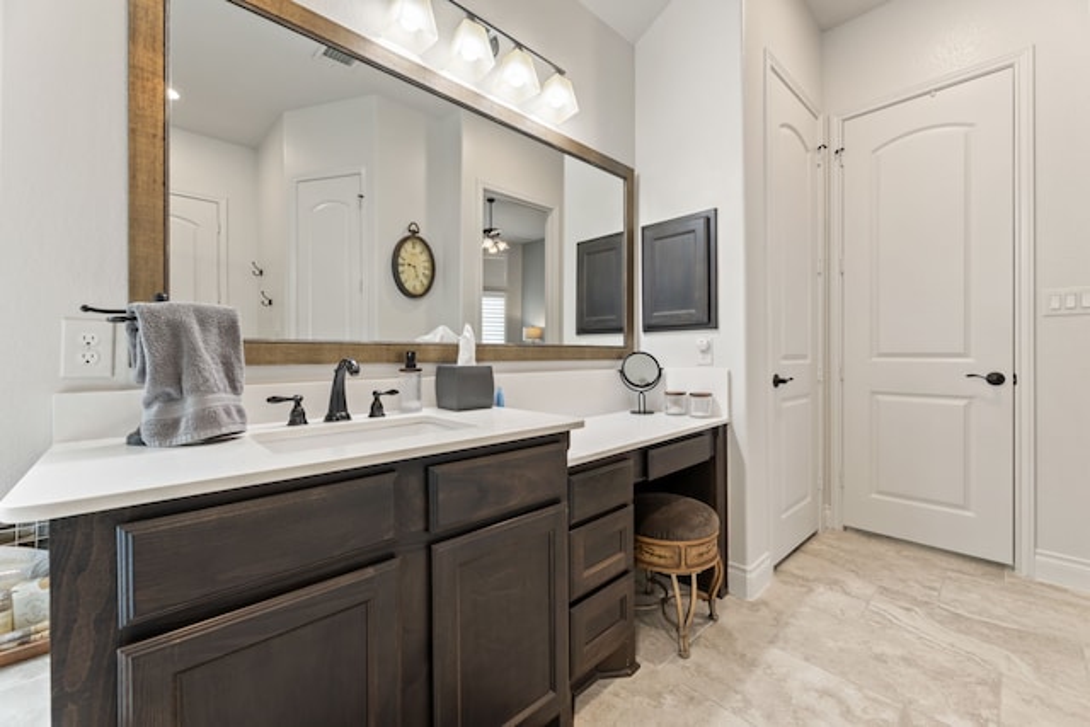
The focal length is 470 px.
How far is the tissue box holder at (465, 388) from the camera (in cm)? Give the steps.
Edge pixels: (435, 388), (495, 388)
Physical size ≈ 20.0 cm
Size in pixels = 495 - 435 = 60 px
Distance = focal length * physical size / size in pixels = 470 * 20.0 / 60 = 156.7 cm
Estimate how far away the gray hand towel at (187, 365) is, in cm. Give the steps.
Edge pixels: (187, 302), (187, 445)
Physical size ≈ 29.0 cm
Size in pixels = 445 - 302 = 143 px
Distance = focal length * physical size / size in pixels = 470 * 29.0 / 143 = 95.3 cm
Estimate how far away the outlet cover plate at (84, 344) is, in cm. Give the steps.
Edge pixels: (86, 317), (86, 379)
Physical size ≈ 13.5 cm
Size in pixels = 379 - 317 = 62 px
Distance = focal length * physical size / size in pixels = 470 * 13.5 / 62 = 102.3 cm
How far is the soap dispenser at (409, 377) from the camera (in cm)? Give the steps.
Edge pixels: (410, 350), (410, 412)
Physical size ≈ 20.0 cm
Size in pixels = 412 - 350 = 62 px
Distance = focal length * physical size / size in pixels = 470 * 20.0 / 62 = 151.6 cm
